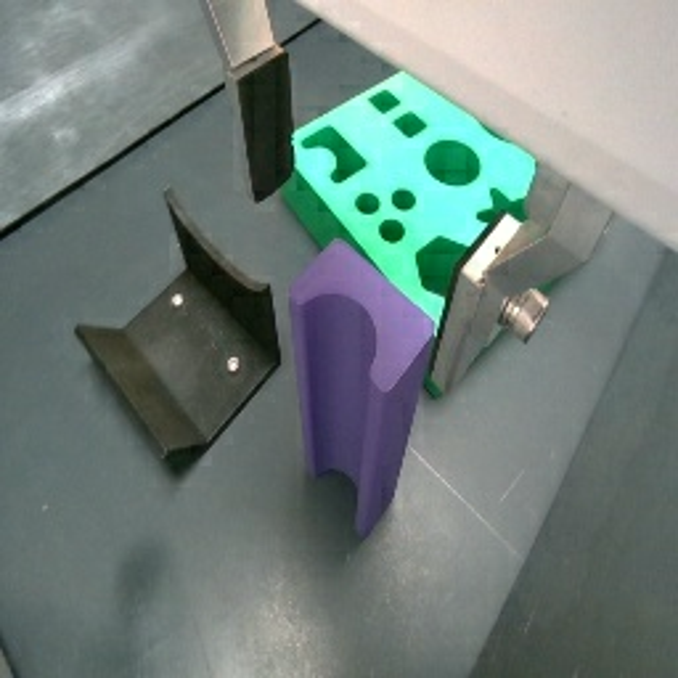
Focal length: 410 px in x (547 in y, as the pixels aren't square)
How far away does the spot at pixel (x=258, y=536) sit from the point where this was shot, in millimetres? Looks like 283 mm.
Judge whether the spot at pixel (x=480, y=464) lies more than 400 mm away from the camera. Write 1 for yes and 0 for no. 0
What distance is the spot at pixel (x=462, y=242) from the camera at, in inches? Close to 13.2 in.
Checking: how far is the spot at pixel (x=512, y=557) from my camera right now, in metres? That's 0.276 m.
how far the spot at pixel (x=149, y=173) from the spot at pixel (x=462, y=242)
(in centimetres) Around 34.0 cm, point to point.
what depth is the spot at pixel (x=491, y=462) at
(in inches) The camera is 12.0 in from the spot at pixel (x=491, y=462).
